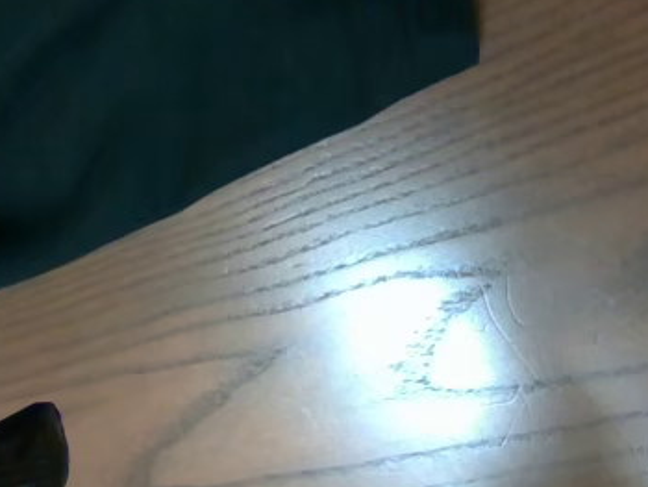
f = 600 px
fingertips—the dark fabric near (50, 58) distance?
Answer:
About 172 mm
